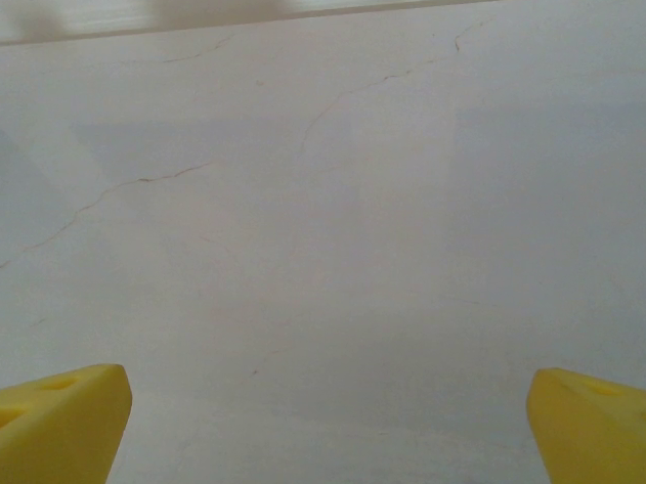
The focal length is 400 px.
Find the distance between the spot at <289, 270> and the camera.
The camera is 20.3 centimeters from the spot at <289, 270>.
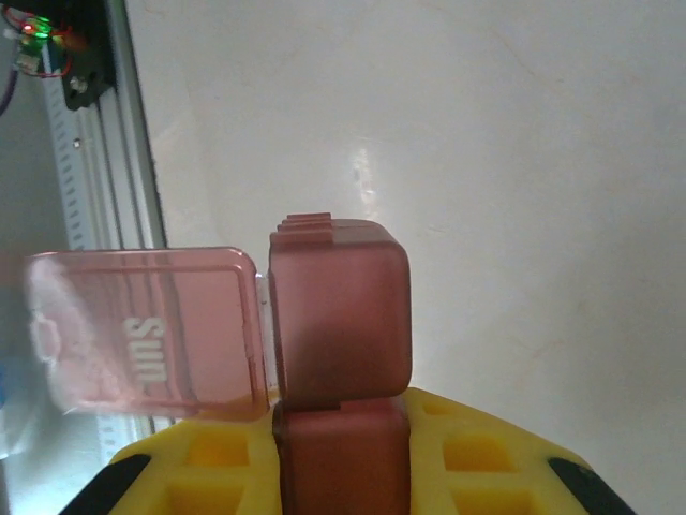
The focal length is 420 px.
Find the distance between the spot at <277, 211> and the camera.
The camera is 24.8 centimeters from the spot at <277, 211>.
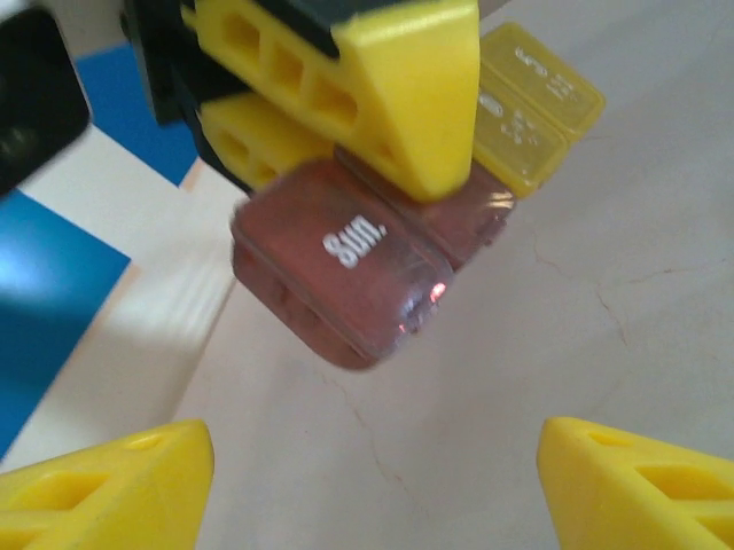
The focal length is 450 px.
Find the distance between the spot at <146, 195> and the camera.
The camera is 58.5 centimeters from the spot at <146, 195>.
